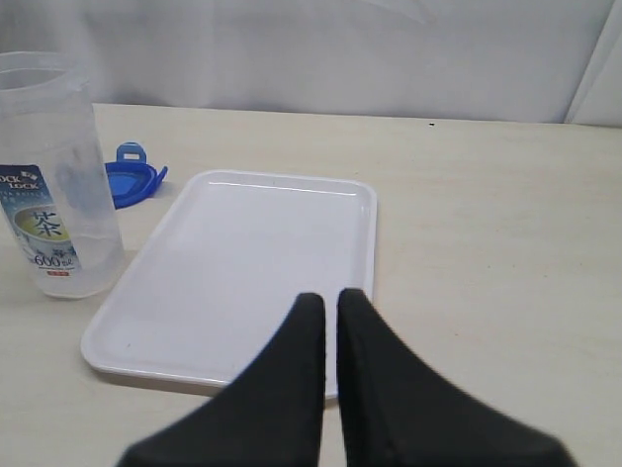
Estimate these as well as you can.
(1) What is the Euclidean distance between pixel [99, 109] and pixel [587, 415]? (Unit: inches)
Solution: 26.9
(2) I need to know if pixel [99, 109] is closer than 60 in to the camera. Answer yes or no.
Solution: Yes.
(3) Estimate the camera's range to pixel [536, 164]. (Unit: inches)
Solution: 23.1
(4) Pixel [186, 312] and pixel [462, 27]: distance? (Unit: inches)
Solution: 19.3
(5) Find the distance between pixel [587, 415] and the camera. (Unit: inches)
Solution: 12.3
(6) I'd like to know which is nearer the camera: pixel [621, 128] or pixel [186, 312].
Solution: pixel [186, 312]
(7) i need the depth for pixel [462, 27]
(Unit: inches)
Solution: 24.1
